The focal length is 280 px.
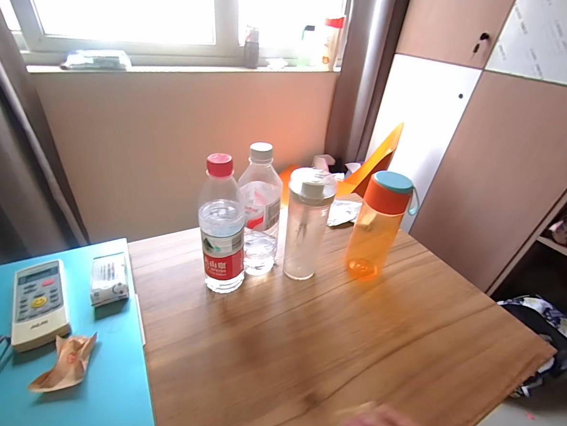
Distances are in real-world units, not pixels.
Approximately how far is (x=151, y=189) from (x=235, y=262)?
1.068 meters

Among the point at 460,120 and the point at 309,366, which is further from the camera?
the point at 460,120

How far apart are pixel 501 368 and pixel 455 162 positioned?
1.046m

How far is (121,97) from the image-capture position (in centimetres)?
107.9

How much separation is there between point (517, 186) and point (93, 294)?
135.0 cm

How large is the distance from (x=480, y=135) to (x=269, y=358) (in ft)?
4.014

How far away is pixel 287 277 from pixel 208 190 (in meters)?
0.220

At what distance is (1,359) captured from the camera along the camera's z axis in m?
0.314

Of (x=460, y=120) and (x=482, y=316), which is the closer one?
(x=482, y=316)

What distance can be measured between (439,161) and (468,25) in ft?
1.730

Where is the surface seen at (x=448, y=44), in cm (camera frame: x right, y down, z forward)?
(67.9, -69.3, 113.6)

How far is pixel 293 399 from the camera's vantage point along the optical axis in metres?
0.334

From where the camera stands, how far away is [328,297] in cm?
46.1

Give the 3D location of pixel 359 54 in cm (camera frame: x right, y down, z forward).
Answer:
(39.2, -81.5, 142.1)

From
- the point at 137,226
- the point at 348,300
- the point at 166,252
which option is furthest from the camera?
the point at 137,226

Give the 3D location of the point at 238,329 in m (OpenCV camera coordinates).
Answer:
(-0.065, 0.168, 0.400)

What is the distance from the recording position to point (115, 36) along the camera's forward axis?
3.529 ft

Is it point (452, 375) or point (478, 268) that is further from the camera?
point (478, 268)

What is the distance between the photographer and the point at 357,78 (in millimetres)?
1482

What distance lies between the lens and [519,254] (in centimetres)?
108.0

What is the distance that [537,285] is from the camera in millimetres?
1302

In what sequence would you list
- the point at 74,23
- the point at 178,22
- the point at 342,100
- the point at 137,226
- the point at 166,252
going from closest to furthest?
the point at 166,252 → the point at 74,23 → the point at 178,22 → the point at 137,226 → the point at 342,100

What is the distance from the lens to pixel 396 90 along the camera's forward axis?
4.647ft
